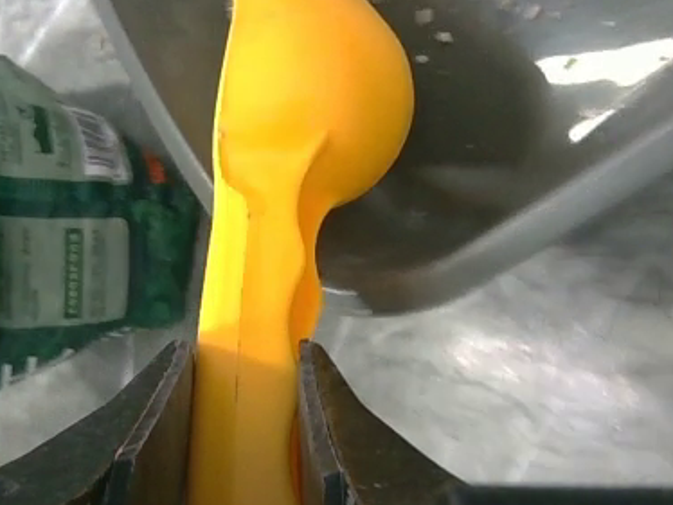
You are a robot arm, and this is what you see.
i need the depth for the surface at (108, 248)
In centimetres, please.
around 27.6 centimetres
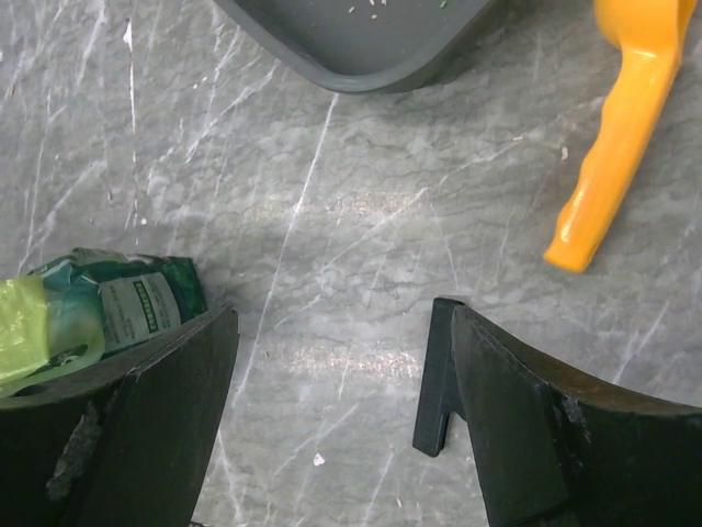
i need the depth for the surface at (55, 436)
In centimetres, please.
around 6.1 centimetres
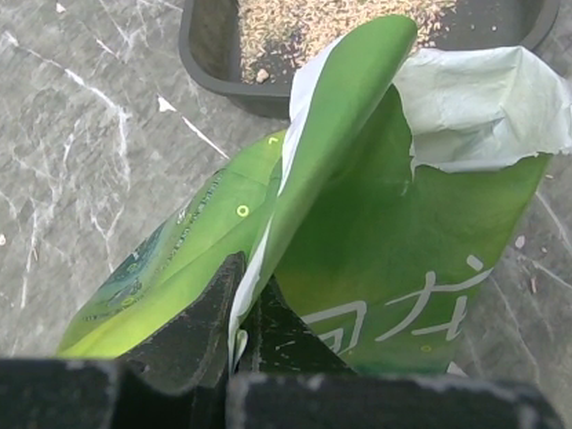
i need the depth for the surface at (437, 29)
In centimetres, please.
around 41.3 centimetres
